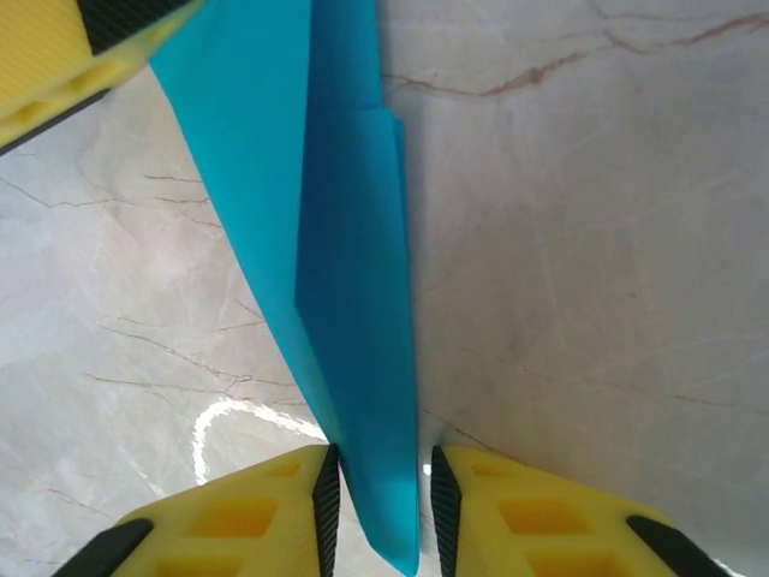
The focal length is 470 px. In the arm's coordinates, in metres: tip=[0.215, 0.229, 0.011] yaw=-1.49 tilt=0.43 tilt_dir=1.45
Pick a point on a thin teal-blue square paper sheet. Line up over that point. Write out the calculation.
Thin teal-blue square paper sheet: at (355, 301)
Spot straight below the gripper: (386, 468)
Error right in the image ≈ -0.004 m
Error up in the image ≈ 0.035 m
Image right, in the arm's axes = (cos(yaw), sin(yaw)) = (cos(-1.49), sin(-1.49)) = (0.081, -0.997)
Image up, in the arm's axes = (-sin(yaw), cos(yaw)) = (0.997, 0.081)
Move = error right · image right + error up · image up = -0.004 · (0.081, -0.997) + 0.035 · (0.997, 0.081) = (0.035, 0.007) m
Goal = tip + move = (0.215, 0.229) + (0.035, 0.007) = (0.250, 0.236) m
Distance to move = √(0.035² + 0.007²) = 0.036 m
Lined up to begin with (within 0.02 m)? 0.036 ≥ 0.02, so no
